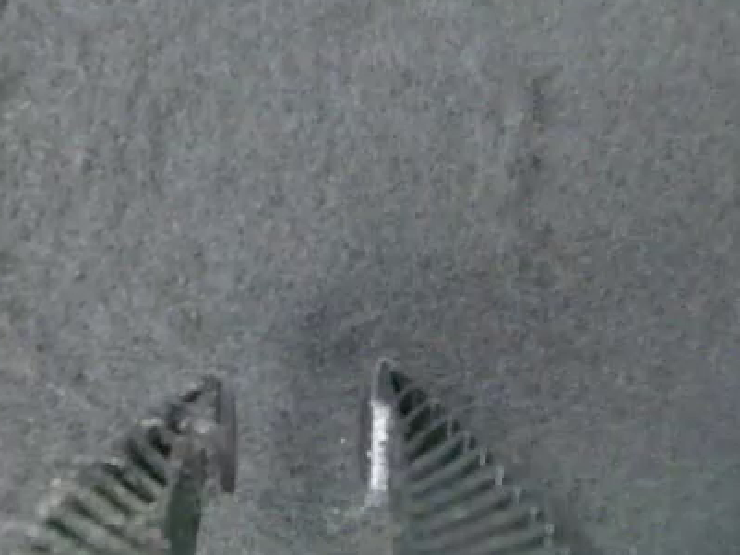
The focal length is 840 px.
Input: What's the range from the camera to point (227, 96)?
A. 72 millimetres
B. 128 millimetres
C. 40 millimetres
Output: B.
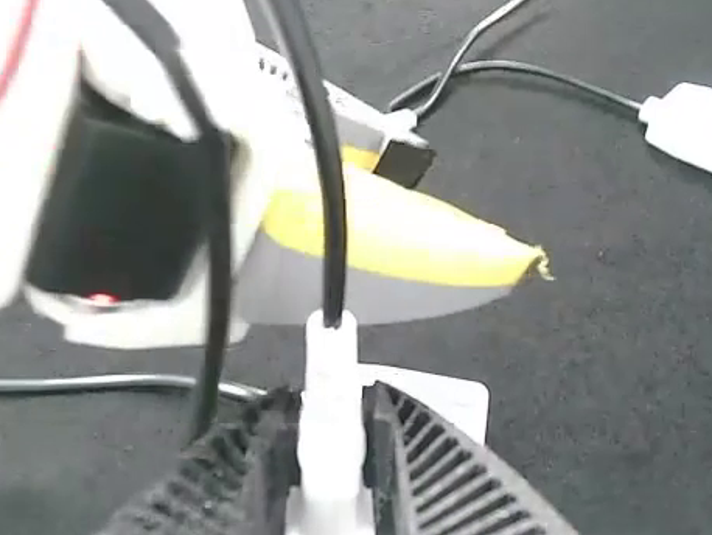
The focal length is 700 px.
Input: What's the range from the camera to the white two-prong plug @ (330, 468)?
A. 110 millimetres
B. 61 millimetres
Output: A.
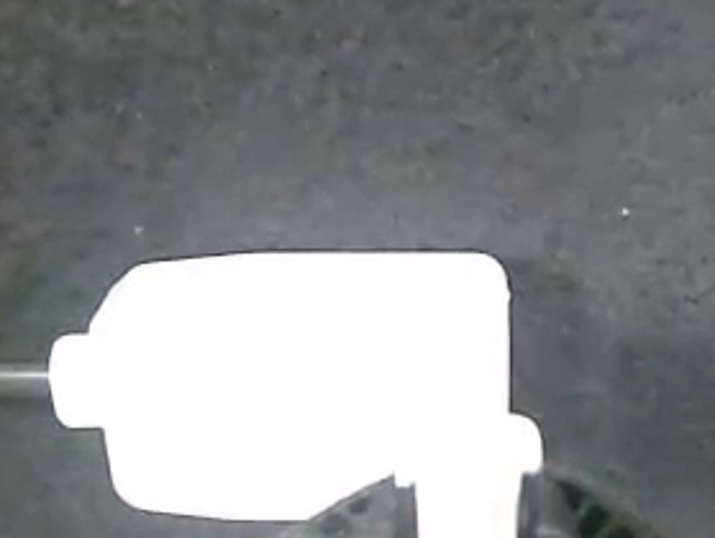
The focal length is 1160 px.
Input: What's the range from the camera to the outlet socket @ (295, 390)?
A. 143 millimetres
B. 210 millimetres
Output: A.
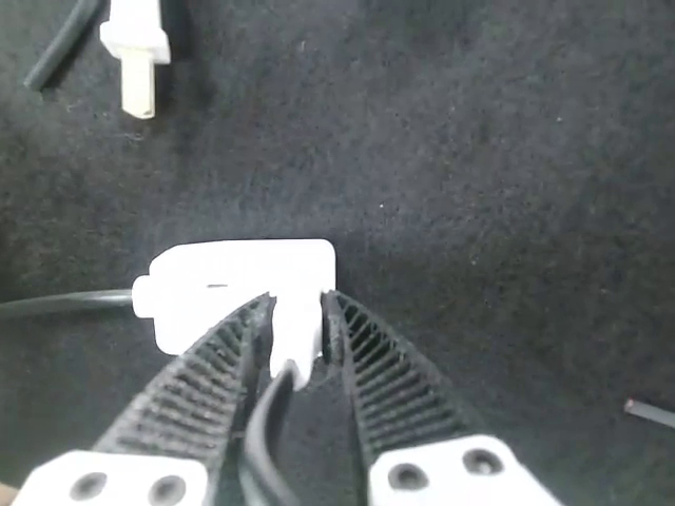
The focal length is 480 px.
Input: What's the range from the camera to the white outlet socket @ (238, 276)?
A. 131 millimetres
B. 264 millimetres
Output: A.
